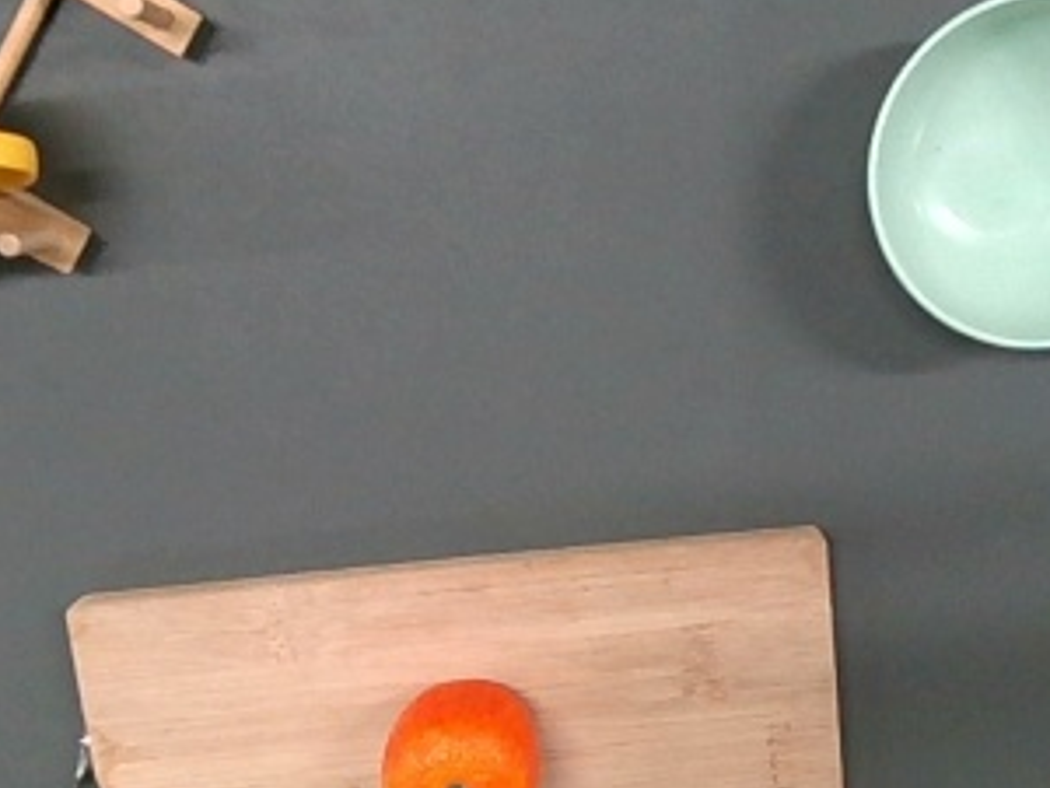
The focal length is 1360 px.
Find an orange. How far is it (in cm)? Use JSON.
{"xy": [460, 772], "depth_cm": 54.2}
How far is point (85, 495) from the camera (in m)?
0.591
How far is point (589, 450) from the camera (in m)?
0.588
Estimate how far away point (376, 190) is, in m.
0.566
